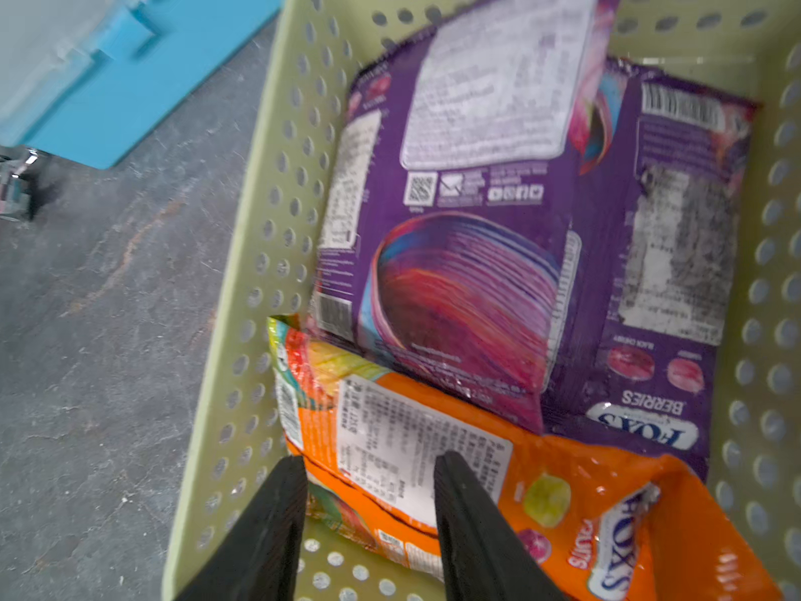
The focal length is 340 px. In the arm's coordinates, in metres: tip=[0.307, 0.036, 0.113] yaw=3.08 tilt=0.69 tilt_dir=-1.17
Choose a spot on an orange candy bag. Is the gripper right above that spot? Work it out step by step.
Orange candy bag: at (619, 522)
Going straight down, the gripper lands at: (395, 457)
Gap right in the image: about 0.066 m
Gap up in the image: about -0.010 m
Image right, in the arm's axes = (cos(yaw), sin(yaw)) = (cos(3.08), sin(3.08)) = (-0.998, 0.062)
Image up, in the arm's axes = (-sin(yaw), cos(yaw)) = (-0.062, -0.998)
Move = gap right * image right + gap up * image up = 0.066 * (-0.998, 0.062) + (-0.010) * (-0.062, -0.998) = (-0.065, 0.014) m
Goal = tip + move = (0.307, 0.036) + (-0.065, 0.014) = (0.242, 0.050) m
Distance to move = sqrt((-0.065)^2 + 0.014^2) = 0.066 m
Lined up (within 0.02 m)? 0.066 >= 0.02, so no
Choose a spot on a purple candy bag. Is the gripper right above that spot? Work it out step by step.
Purple candy bag: at (465, 136)
Going straight down, the gripper lands at: (395, 457)
Gap right in the image: about 0.028 m
Gap up in the image: about 0.104 m
Image right, in the arm's axes = (cos(yaw), sin(yaw)) = (cos(3.08), sin(3.08)) = (-0.998, 0.062)
Image up, in the arm's axes = (-sin(yaw), cos(yaw)) = (-0.062, -0.998)
Move = gap right * image right + gap up * image up = 0.028 * (-0.998, 0.062) + 0.104 * (-0.062, -0.998) = (-0.034, -0.102) m
Goal = tip + move = (0.307, 0.036) + (-0.034, -0.102) = (0.273, -0.066) m
Distance to move = sqrt((-0.034)^2 + (-0.102)^2) = 0.108 m
Lined up (within 0.02 m)? 0.108 >= 0.02, so no
